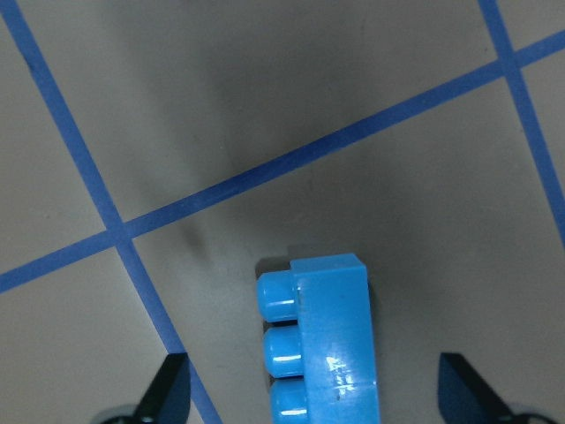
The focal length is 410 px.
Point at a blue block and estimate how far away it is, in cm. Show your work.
Pixel: (324, 352)
Endpoints: (264, 348), (373, 337)
Apparent span = sqrt((373 - 264)^2 + (348 - 337)^2) = 110 px
True span ≈ 5.2 cm
Distance = focal length * true span / apparent span = 410 * 5.2 / 110 = 19.4 cm
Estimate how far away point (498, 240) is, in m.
0.216
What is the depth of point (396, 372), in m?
0.222
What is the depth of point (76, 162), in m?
0.201
